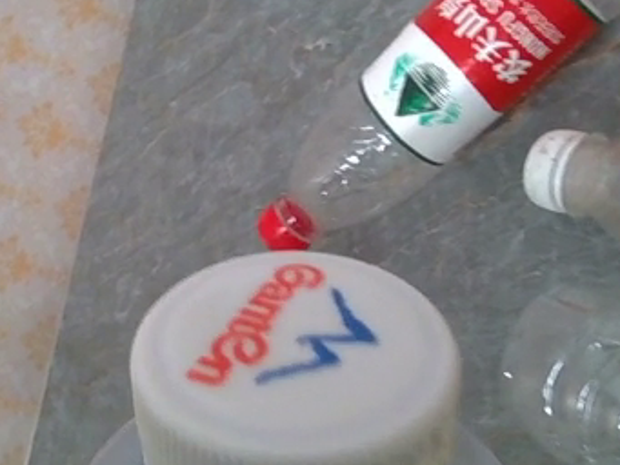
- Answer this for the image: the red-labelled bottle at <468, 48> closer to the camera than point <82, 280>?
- yes
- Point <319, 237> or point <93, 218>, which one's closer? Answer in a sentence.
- Looking at point <93, 218> and point <319, 237>, what sits nearer the lens is point <319, 237>.
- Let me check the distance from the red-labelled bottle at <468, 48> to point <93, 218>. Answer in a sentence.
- The estimated distance from point <93, 218> to the red-labelled bottle at <468, 48> is 44.5 centimeters.
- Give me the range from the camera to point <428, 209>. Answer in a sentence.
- In this image, the depth of point <428, 209> is roughly 37.2 centimeters.
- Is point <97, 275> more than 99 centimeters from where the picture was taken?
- no
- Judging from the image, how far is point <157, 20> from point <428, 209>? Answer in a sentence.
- A straight line from point <157, 20> to point <428, 209> would be 39.4 centimeters long.
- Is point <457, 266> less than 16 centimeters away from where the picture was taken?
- no
